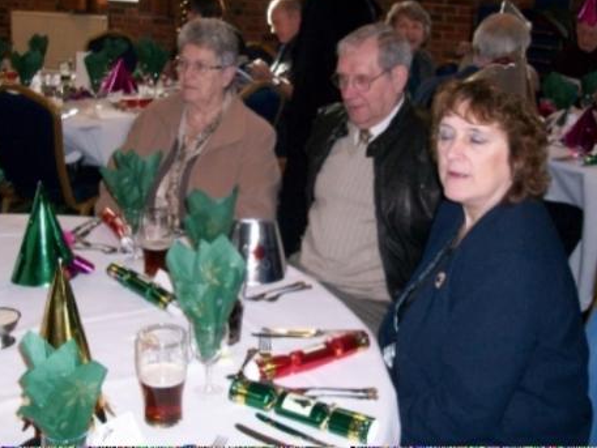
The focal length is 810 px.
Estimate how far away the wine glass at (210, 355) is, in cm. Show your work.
Endpoints: (209, 325), (205, 395)
Real span: about 12.5 cm
Span in the image = sqrt((209 - 205)^2 + (395 - 325)^2) = 70 px
Depth = focal length * real span / span in the image = 810 * 12.5 / 70 = 144.6 cm
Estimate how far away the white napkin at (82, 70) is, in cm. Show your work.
Endpoints: (80, 51), (84, 89)
Real span: about 21.1 cm
Span in the image = sqrt((84 - 80)^2 + (89 - 51)^2) = 38 px
Depth = focal length * real span / span in the image = 810 * 21.1 / 38 = 449.8 cm
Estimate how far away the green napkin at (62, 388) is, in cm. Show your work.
Endpoints: (70, 340), (70, 446)
Real span: about 14.5 cm
Span in the image = 446 - 340 = 106 px
Depth = focal length * real span / span in the image = 810 * 14.5 / 106 = 110.8 cm
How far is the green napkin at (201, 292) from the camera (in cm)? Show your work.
Endpoints: (178, 239), (214, 360)
Real span: about 22.4 cm
Span in the image = sqrt((214 - 178)^2 + (360 - 239)^2) = 126 px
Depth = focal length * real span / span in the image = 810 * 22.4 / 126 = 144.0 cm
